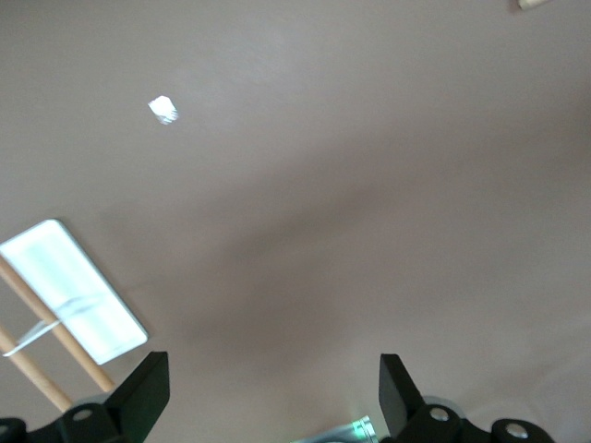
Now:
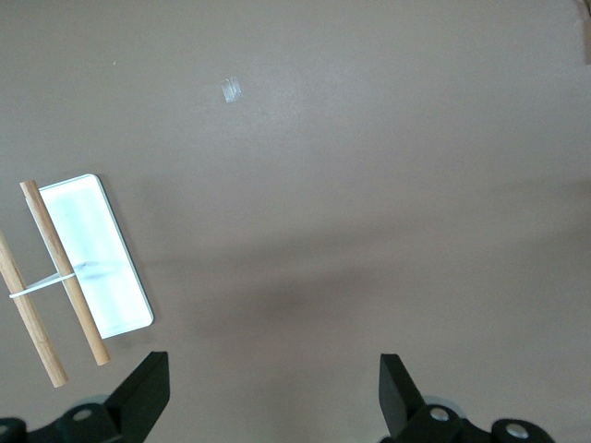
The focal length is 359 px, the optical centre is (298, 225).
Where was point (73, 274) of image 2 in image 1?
[58, 321]
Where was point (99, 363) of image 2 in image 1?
[104, 389]
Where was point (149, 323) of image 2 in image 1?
[144, 340]
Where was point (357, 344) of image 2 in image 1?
[338, 319]
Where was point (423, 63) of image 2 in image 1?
[348, 45]
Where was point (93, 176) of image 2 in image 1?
[54, 220]
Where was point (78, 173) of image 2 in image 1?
[38, 221]
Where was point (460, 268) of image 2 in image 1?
[419, 233]
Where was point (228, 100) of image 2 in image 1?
[163, 121]
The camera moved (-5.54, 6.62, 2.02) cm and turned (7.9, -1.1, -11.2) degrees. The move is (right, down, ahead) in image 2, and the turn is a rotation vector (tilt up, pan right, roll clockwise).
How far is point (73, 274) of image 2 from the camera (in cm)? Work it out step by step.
Match in image 1: (58, 321)
Lens distortion: small
Corrected for the turn = (58, 321) rotated by (-7.9, 1.1, 11.2) degrees = (40, 324)
Parallax in y = 324 - 274 = 50 px
Pixels from centre = 324 - 225 = 99 px
Depth = (focal length × move down - pixels from centre × move ahead) / parallax = (359 × 6.62 - 99 × 2.02) / 50 = (2376.58 - 199.98) / 50 = 2176.6 / 50 = 43.5 cm
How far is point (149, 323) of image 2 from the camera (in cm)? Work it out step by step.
Match in image 1: (144, 340)
Lens distortion: small
Corrected for the turn = (144, 340) rotated by (-7.9, 1.1, 11.2) degrees = (120, 362)
Parallax in y = 362 - 323 = 39 px
Pixels from centre = 362 - 225 = 137 px
Depth = (focal length × move down - pixels from centre × move ahead) / parallax = (359 × 6.62 - 137 × 2.02) / 39 = (2376.58 - 276.74) / 39 = 2099.84 / 39 = 53.8 cm
